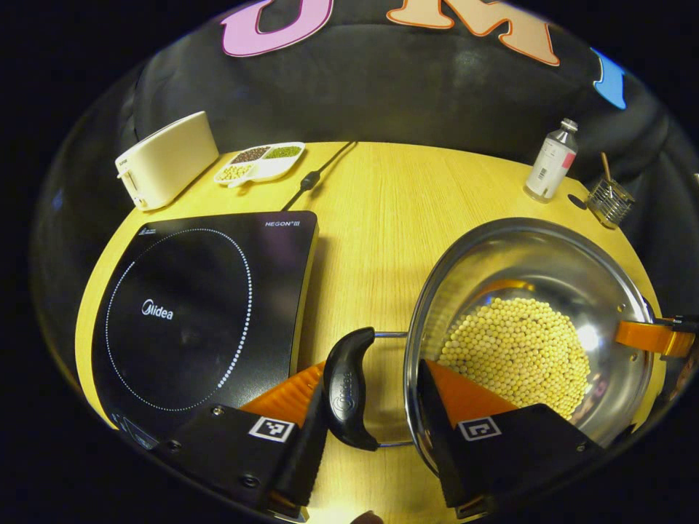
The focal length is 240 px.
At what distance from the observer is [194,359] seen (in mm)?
134

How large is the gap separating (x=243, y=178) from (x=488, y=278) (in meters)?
0.374

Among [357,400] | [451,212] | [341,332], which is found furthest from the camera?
[451,212]

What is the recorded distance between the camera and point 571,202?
305 millimetres

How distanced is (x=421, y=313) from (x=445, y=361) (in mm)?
78

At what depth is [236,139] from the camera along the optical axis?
432 mm

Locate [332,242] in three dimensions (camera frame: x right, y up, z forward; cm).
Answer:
(-1.9, 2.4, 25.1)

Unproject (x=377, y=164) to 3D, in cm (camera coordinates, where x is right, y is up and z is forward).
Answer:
(4.3, 18.6, 35.8)

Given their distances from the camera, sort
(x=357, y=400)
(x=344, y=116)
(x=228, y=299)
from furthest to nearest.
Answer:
(x=344, y=116) → (x=228, y=299) → (x=357, y=400)

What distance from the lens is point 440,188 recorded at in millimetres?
311

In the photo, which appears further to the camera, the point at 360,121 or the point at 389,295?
the point at 360,121

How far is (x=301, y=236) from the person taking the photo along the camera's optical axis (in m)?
0.194

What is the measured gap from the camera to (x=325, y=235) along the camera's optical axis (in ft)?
0.847

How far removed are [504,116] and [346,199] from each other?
0.388m

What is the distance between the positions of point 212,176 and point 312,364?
0.434m

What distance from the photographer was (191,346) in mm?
140

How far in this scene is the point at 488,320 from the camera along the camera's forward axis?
176 millimetres

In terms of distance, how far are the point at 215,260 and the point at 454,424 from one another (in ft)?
0.701

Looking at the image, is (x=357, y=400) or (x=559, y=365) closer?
(x=357, y=400)

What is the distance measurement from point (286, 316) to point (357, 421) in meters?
0.090

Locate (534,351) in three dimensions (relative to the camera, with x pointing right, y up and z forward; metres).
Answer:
(0.167, -0.095, 0.148)

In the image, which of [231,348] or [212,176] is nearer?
[231,348]

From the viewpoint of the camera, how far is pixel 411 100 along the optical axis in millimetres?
325
